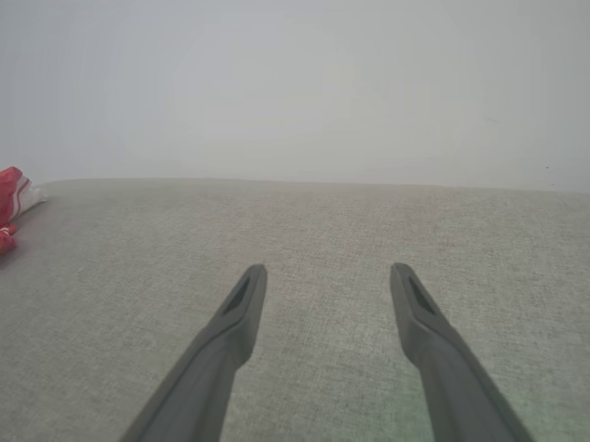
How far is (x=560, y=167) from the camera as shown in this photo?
368 mm

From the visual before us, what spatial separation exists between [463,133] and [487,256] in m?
0.283

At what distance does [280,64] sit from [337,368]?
402mm

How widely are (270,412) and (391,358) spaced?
56 mm

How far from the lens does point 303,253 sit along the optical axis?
0.200 m

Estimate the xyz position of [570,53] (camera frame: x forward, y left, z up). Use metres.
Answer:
(0.301, -0.305, 0.187)

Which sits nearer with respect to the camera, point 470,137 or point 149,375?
point 149,375

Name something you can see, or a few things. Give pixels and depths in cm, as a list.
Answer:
- pale wall [322, 92]: 42.1 cm

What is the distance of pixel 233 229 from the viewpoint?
0.242m

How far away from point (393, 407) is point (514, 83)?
1.291 ft

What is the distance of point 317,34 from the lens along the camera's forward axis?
1.248 feet

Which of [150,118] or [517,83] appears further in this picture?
[150,118]

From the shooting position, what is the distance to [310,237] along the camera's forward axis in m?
0.214

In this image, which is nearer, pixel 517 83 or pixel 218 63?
pixel 517 83

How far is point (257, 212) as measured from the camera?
0.257m

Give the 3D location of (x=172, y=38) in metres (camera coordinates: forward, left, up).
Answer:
(0.449, 0.177, 0.264)

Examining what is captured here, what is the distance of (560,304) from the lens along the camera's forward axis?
0.444 ft

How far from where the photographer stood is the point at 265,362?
14.4 centimetres
